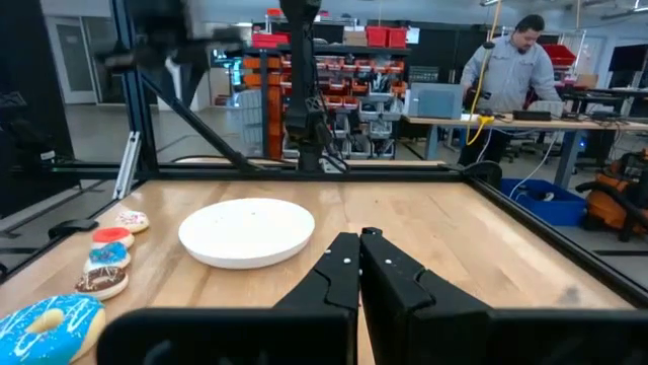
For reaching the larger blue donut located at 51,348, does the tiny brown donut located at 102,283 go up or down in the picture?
Down.
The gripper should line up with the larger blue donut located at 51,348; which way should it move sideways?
Left.
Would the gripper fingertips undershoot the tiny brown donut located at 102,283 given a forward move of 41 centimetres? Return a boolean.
False
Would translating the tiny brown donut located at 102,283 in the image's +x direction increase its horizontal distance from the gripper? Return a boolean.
False
